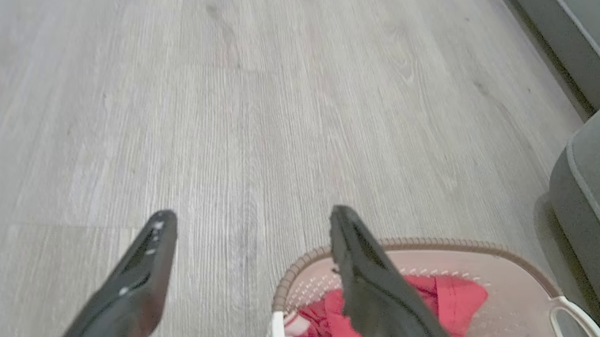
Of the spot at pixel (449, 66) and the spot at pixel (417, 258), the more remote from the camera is the spot at pixel (449, 66).
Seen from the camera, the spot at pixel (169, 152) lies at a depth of 0.54m.
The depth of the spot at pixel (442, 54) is 0.86m.
